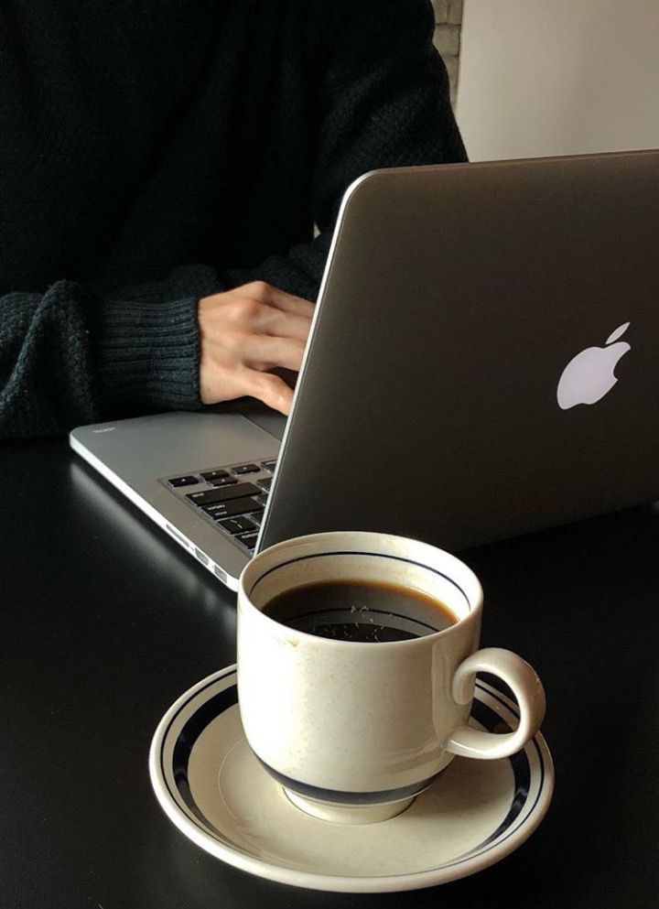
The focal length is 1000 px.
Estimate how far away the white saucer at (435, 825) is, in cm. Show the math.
Opposite edges: (148, 772), (553, 795)
Real size ~ 16.3 cm
Size in pixels = sqrt((553 - 148)**2 + (795 - 772)**2) = 406 px
Distance from the camera = focal length * real size / size in pixels = 1000 * 16.3 / 406 = 40.1 cm
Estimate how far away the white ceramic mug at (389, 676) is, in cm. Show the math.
Opposite edges: (237, 687), (544, 689)
Real size ~ 12.0 cm
Size in pixels = sqrt((544 - 237)**2 + (689 - 687)**2) = 307 px
Distance from the camera = focal length * real size / size in pixels = 1000 * 12.0 / 307 = 39.1 cm
